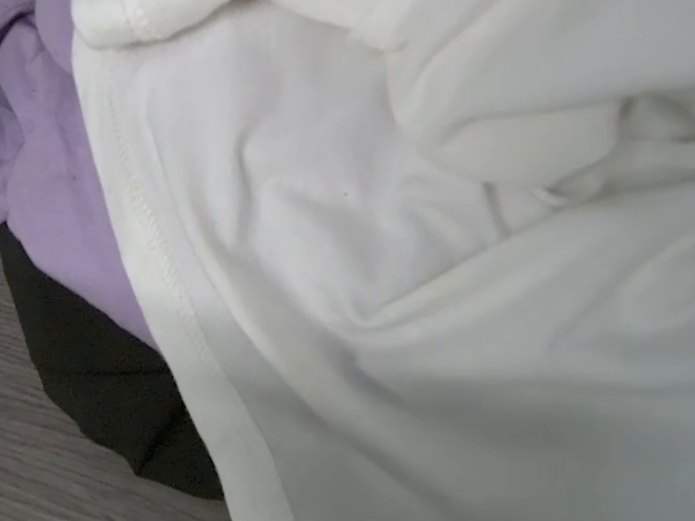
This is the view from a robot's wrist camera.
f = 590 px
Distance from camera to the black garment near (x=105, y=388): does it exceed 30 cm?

No.

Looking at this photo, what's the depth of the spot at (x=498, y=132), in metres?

0.133 m.

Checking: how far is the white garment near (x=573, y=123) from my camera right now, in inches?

5.1 in.

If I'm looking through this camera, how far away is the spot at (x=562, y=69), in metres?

0.127 m.

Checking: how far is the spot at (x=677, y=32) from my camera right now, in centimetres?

12.0 cm.

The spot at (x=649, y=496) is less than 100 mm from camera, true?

No.

